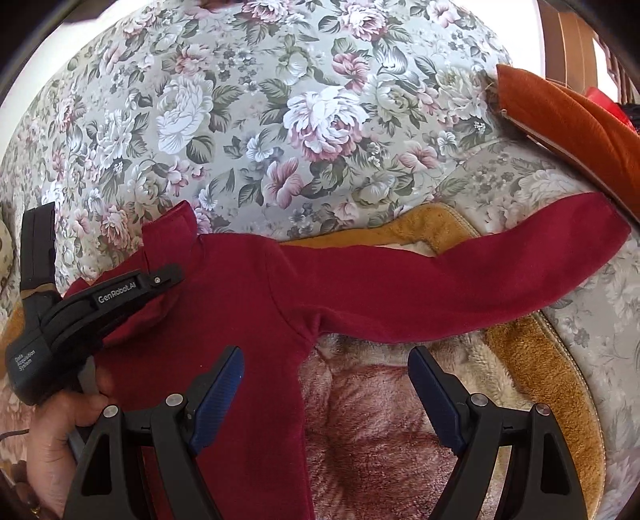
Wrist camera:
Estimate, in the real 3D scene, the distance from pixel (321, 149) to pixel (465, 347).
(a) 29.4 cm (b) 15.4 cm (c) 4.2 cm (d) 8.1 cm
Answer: a
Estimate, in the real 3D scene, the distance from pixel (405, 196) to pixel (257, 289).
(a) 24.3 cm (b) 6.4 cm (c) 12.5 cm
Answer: a
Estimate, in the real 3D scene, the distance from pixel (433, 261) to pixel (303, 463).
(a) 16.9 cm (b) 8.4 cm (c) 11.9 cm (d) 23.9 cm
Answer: d
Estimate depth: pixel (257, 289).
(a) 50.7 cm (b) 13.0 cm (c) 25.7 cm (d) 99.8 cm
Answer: c
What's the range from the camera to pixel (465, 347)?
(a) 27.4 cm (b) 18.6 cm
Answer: b
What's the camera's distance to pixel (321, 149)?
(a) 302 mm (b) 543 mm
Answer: a
